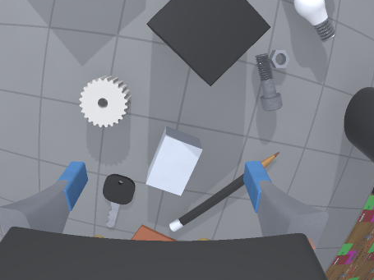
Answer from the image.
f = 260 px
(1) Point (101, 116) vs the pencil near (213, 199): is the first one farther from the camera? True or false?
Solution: False
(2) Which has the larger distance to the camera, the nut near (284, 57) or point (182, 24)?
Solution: nut near (284, 57)
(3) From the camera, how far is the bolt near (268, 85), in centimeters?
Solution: 17.0
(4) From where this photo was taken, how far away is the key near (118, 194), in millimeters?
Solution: 201
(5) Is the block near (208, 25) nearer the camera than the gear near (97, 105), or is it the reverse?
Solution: block
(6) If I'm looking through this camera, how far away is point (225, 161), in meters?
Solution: 0.201
